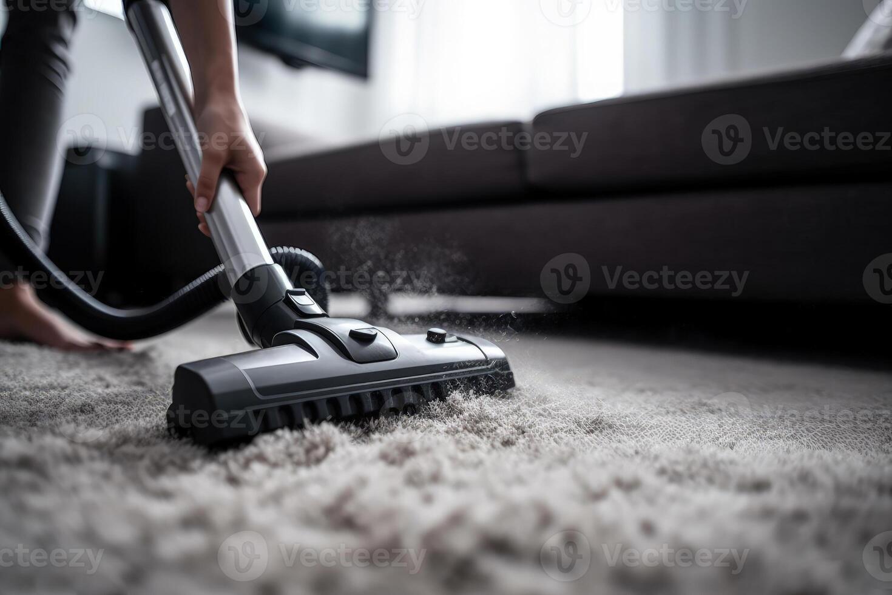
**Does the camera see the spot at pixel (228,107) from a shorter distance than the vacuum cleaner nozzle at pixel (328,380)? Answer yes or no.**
No.

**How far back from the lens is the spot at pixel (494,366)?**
70.6 centimetres.

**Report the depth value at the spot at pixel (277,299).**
69.7 centimetres.

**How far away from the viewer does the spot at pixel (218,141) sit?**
75.7 centimetres.

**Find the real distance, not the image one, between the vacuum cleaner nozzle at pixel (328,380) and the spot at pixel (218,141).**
34.3 centimetres.

